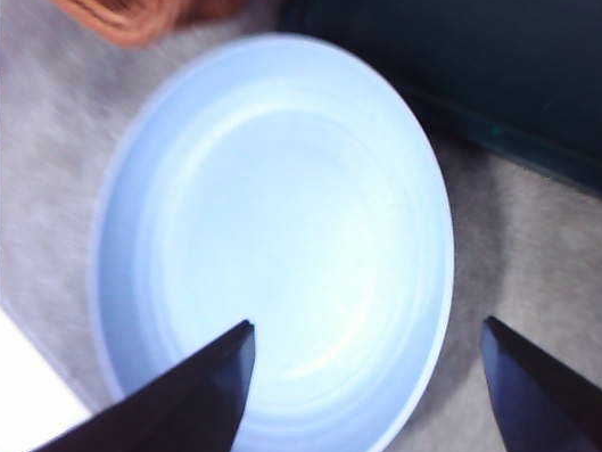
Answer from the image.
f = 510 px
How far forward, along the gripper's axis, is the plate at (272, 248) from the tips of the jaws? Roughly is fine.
119mm
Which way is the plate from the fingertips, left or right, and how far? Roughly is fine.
Left: 46mm
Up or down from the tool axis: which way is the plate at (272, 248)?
Down
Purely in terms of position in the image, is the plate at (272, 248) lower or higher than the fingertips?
Higher
